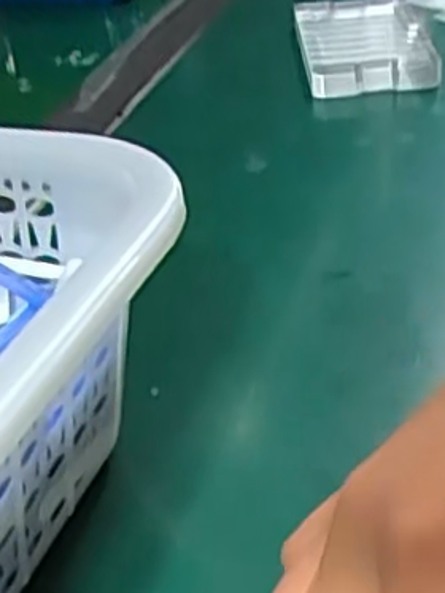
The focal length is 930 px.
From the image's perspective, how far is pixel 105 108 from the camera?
514 millimetres

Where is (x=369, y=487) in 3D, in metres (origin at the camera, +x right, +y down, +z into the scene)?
(0.026, 0.034, 0.163)

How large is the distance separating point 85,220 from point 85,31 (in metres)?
0.46

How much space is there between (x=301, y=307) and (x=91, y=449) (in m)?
0.12

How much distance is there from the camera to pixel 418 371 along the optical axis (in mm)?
312

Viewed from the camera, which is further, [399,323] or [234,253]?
[234,253]

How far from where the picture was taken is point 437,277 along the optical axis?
353 millimetres

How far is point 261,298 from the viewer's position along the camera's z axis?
35.2 centimetres

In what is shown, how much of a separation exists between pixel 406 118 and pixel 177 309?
7.88 inches

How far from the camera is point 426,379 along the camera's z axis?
31.0 cm

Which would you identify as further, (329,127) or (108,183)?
(329,127)

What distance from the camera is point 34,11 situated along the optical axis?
0.72 m

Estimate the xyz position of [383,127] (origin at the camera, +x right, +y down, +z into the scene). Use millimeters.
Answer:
(80, -81, 470)

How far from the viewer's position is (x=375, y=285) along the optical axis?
354mm

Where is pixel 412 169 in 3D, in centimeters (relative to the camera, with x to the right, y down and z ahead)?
(8.7, -5.6, 43.2)

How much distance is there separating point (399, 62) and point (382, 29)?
0.05 m

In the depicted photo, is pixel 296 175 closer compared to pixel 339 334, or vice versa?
pixel 339 334

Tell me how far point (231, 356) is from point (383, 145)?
17.2 centimetres

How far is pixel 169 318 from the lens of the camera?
0.34 metres

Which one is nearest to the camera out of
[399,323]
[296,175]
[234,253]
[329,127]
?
[399,323]

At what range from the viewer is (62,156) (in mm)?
280

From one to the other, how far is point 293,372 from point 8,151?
4.49 inches

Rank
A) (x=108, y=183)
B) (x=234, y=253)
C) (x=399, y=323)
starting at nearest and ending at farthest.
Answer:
(x=108, y=183)
(x=399, y=323)
(x=234, y=253)
